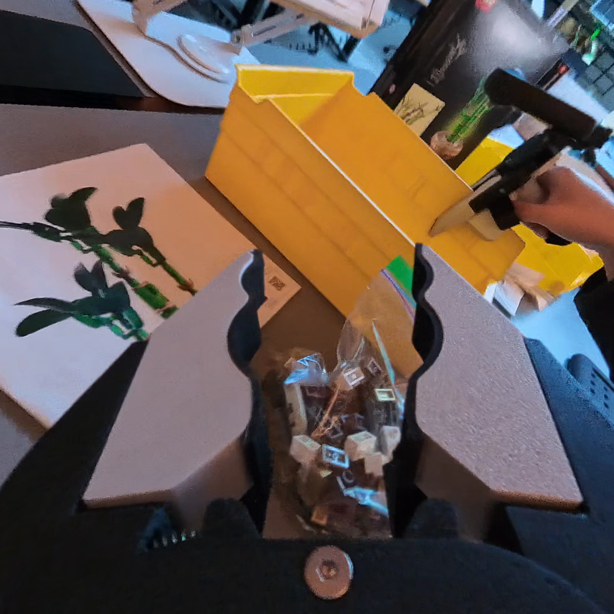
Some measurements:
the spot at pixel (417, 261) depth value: 12.2 cm
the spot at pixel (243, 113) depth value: 31.2 cm
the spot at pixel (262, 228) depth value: 35.8 cm
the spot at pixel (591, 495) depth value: 6.0 cm
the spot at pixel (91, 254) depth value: 26.3 cm
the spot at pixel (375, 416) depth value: 23.4 cm
